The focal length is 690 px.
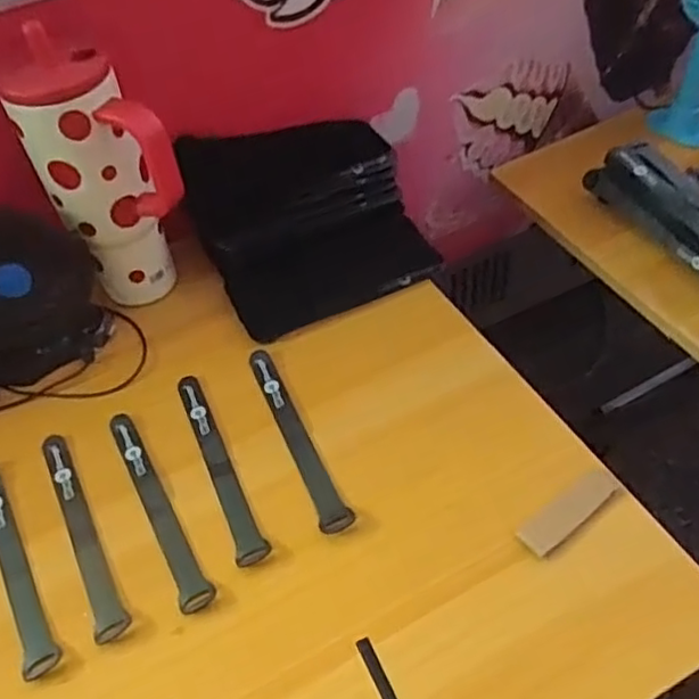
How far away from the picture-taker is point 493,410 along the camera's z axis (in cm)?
56.0

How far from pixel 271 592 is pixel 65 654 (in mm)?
145

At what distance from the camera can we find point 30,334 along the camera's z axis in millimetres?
625

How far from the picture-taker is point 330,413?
1.884ft

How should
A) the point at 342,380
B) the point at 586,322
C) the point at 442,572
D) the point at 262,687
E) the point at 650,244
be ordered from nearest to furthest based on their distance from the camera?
1. the point at 262,687
2. the point at 442,572
3. the point at 342,380
4. the point at 650,244
5. the point at 586,322

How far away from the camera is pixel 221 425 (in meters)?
0.579

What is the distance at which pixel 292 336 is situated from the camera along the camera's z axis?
64.6 cm

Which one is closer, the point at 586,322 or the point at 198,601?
the point at 198,601

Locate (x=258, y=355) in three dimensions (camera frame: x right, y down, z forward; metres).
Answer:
(-0.081, 0.007, 0.626)

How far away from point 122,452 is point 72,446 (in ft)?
0.147

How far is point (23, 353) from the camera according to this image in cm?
62.9

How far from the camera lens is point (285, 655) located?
44.5 centimetres

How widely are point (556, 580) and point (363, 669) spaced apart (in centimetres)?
14.7

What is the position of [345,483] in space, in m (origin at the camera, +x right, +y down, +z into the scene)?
(-0.003, 0.104, 0.530)

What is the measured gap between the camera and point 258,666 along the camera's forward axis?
1.446 ft

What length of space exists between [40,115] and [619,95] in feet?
2.283

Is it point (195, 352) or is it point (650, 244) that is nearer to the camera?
point (195, 352)

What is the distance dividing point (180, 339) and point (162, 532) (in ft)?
0.652

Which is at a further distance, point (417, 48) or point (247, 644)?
point (417, 48)

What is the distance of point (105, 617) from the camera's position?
47.2 cm

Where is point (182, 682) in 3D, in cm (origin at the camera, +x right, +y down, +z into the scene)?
(-11.1, 22.1, 43.8)

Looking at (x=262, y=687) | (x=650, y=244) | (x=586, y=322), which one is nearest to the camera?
(x=262, y=687)

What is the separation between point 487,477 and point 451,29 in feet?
1.556
